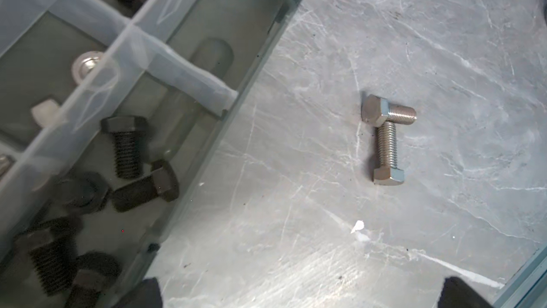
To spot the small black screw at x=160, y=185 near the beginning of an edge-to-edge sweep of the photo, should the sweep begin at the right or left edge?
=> Left
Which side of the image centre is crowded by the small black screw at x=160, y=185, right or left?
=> Left
